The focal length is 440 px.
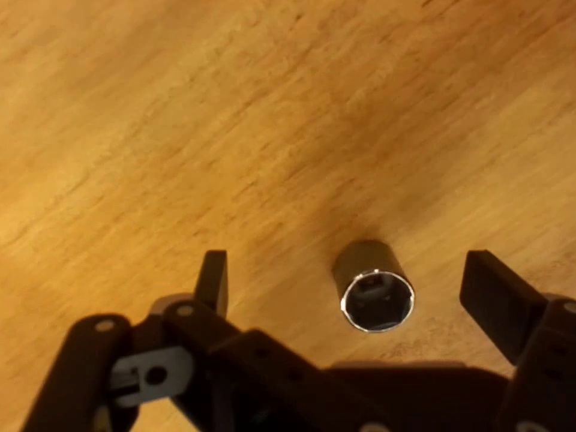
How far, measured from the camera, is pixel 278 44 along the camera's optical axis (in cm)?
16.1

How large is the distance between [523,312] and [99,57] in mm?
166

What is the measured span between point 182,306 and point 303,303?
9.1cm

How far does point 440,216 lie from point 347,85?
2.56 inches

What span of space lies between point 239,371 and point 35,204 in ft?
0.463

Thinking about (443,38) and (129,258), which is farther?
(129,258)

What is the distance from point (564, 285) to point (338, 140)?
115 mm

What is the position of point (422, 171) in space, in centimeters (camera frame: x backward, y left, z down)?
(-17.6, -5.3, -1.8)

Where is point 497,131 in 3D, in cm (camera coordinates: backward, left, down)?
(-17.1, -7.9, -3.2)

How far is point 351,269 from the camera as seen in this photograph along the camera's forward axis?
17.2 centimetres

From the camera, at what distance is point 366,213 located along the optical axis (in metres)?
0.182

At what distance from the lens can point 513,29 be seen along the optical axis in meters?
0.159

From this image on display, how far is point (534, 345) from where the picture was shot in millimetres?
96

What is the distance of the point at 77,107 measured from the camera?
168 millimetres

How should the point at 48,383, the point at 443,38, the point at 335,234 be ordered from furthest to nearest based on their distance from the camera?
the point at 335,234 → the point at 443,38 → the point at 48,383

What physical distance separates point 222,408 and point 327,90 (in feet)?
0.385

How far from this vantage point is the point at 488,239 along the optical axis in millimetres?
185

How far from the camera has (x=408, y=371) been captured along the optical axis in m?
0.096

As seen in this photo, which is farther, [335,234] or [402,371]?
[335,234]

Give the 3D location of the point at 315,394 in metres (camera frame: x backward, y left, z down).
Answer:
(-0.077, -0.005, 0.031)

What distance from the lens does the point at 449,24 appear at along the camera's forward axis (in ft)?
0.521

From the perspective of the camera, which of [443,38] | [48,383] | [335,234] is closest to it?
[48,383]

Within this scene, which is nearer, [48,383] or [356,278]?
[48,383]
